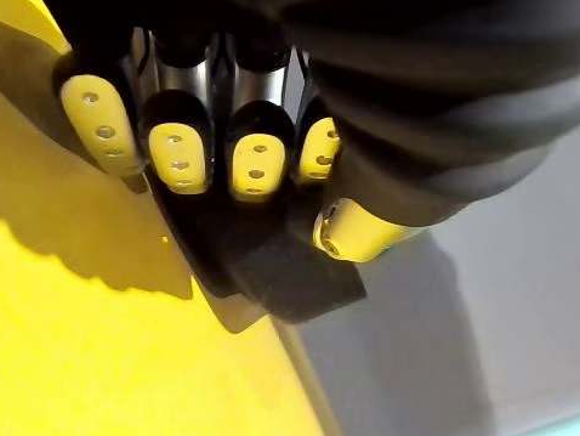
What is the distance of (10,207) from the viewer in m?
0.071

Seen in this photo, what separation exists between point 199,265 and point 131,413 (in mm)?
41

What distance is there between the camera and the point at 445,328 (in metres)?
0.745

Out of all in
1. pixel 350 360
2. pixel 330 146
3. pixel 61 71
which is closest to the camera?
pixel 61 71

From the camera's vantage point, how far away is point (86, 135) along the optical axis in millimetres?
77

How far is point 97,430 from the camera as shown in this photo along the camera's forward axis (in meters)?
0.064

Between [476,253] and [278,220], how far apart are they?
2.410 feet

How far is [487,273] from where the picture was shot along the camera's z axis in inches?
29.35

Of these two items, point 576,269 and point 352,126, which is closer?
point 352,126

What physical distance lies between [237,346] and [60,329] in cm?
5.7

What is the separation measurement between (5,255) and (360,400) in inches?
31.00

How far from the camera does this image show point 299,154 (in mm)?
91

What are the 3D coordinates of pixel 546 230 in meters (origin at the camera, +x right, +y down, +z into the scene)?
(0.493, 0.022, 0.749)

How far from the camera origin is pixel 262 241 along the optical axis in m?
0.109

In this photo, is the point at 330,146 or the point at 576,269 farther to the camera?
the point at 576,269

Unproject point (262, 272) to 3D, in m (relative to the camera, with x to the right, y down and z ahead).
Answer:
(-0.008, 0.016, 0.109)

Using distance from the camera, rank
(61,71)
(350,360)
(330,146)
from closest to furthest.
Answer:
(61,71), (330,146), (350,360)

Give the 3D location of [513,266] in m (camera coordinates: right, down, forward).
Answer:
(0.431, 0.093, 0.748)

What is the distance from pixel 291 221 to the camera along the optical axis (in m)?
0.106

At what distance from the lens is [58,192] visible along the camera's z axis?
0.283 feet

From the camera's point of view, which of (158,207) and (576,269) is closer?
(158,207)

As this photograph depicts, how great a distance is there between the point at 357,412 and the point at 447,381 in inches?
7.26

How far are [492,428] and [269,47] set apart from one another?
2.951 ft
